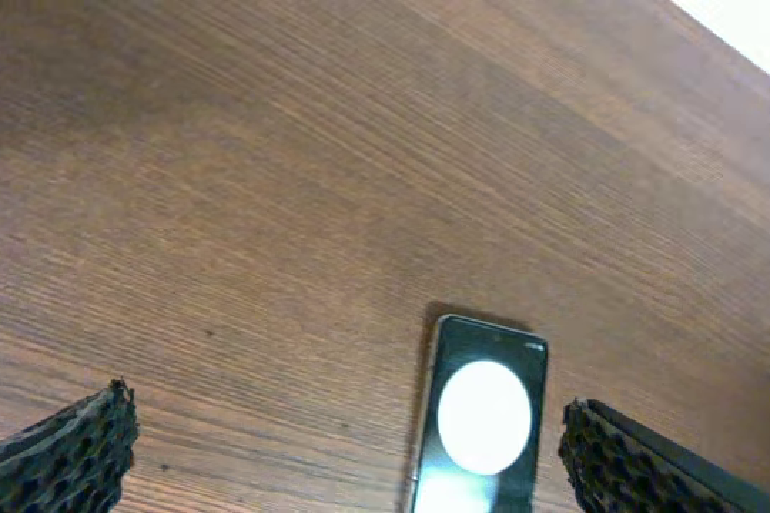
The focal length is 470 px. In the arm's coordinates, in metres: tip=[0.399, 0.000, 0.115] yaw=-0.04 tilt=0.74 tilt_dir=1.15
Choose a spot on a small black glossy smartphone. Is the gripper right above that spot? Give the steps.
Small black glossy smartphone: at (476, 439)
Where the gripper would land: (266, 386)
Offset right in the image ≈ 0.107 m
Offset up in the image ≈ -0.028 m
Image right, in the arm's axes = (cos(yaw), sin(yaw)) = (cos(-0.04), sin(-0.04)) = (0.999, -0.040)
Image up, in the arm's axes = (-sin(yaw), cos(yaw)) = (0.040, 0.999)
Move = offset right · image right + offset up · image up = 0.107 · (0.999, -0.040) + (-0.028) · (0.040, 0.999) = (0.106, -0.032) m
New position = tip + move = (0.399, 0.000) + (0.106, -0.032) = (0.505, -0.032) m
Length of the move = √(0.106² + (-0.032)²) = 0.111 m
Lined up (within 0.02 m)? 0.111 ≥ 0.02, so no
